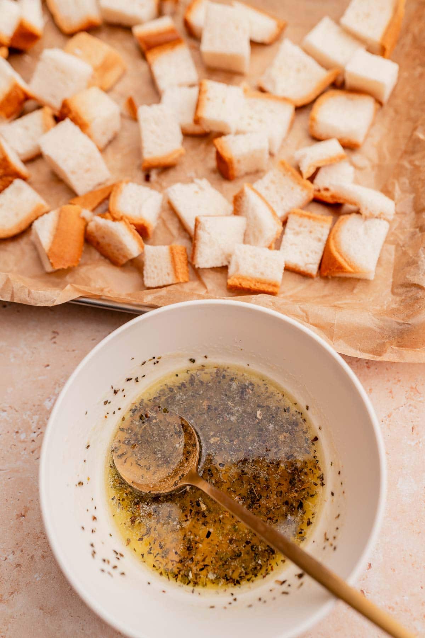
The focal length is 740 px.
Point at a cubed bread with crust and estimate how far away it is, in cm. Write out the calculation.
Position in the image: (296, 75)
Opposite edges: (267, 68), (331, 83)
Size in pixels = sqrt((331 - 267)**2 + (83 - 68)**2) = 66 px
True size ~ 3.3 cm
Depth = focal length * true size / size in pixels = 740 * 3.3 / 66 = 37.0 cm
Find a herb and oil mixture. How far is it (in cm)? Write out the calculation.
Position in the image: (231, 462)
Opposite edges: (177, 581), (267, 378)
Size in pixels = sqrt((267 - 177)**2 + (581 - 378)**2) = 222 px
True size ~ 9.0 cm
Depth = focal length * true size / size in pixels = 740 * 9.0 / 222 = 30.0 cm
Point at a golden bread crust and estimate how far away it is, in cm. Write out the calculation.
Position in the image: (67, 238)
Opposite edges: (62, 267), (74, 205)
Size in pixels = sqrt((74 - 62)**2 + (267 - 205)**2) = 63 px
True size ~ 2.9 cm
Depth = focal length * true size / size in pixels = 740 * 2.9 / 63 = 34.1 cm
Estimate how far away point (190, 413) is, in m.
0.314
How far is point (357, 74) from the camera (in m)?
0.359
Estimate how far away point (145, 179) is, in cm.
36.6
